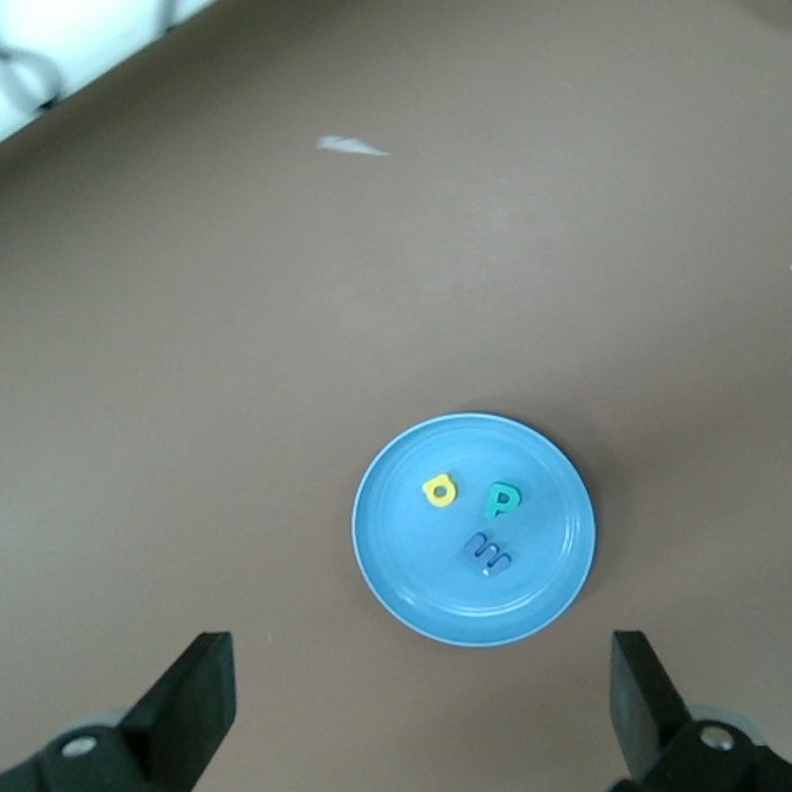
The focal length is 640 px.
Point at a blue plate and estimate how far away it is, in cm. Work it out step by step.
Position in the image: (477, 560)
Opposite edges: (353, 530), (593, 530)
Span in the image = 593 − 353 = 240 px
True span ≈ 19.4 cm
Distance = focal length × true span / span in the image = 640 × 19.4 / 240 = 51.7 cm
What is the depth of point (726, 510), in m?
0.520
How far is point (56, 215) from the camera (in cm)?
53.2
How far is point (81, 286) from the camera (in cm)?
53.8
